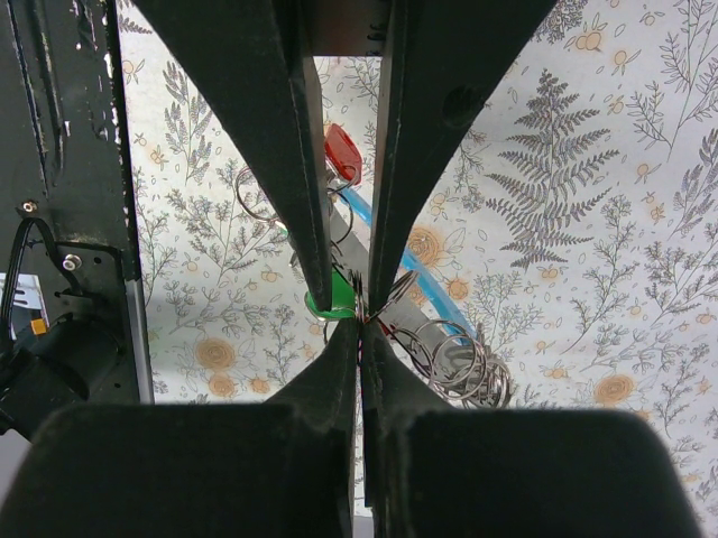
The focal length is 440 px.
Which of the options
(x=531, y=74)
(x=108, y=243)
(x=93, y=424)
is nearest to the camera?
(x=93, y=424)

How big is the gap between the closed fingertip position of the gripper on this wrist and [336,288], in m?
0.02

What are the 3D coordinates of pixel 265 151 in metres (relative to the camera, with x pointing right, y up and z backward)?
(-0.020, 0.025, -0.090)

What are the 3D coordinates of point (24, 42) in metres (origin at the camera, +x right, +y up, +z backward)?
(-0.234, 0.160, -0.300)

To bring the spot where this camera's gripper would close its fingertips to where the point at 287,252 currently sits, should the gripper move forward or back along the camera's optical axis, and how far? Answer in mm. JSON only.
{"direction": "forward", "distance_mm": 228}

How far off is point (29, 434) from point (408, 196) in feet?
1.01

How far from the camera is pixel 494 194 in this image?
0.35 m

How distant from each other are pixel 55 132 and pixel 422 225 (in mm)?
292

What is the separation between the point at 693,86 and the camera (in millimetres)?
313

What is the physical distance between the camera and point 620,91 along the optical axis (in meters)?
0.32

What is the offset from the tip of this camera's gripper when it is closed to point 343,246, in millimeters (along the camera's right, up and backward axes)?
(-7, 29, -16)

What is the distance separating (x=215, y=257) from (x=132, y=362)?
0.486 ft

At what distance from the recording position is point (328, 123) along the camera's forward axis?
327mm

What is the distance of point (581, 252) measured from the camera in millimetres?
376

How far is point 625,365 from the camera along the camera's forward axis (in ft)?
1.43

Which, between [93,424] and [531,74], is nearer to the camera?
[93,424]

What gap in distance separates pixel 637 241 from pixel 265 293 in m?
0.33

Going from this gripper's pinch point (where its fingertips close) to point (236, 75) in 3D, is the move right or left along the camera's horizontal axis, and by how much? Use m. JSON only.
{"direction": "left", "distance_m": 0.020}

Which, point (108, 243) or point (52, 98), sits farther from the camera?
point (108, 243)

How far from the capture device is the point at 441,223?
1.195 ft

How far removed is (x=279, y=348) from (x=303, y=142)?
35.8cm

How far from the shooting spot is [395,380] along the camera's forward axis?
0.297 feet

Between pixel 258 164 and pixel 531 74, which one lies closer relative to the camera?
pixel 258 164

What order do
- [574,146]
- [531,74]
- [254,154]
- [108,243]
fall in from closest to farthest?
[254,154] → [531,74] → [574,146] → [108,243]

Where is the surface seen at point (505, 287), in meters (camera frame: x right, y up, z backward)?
(0.127, -0.012, -0.393)

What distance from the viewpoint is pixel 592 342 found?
0.42 m

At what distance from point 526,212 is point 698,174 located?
0.443 ft
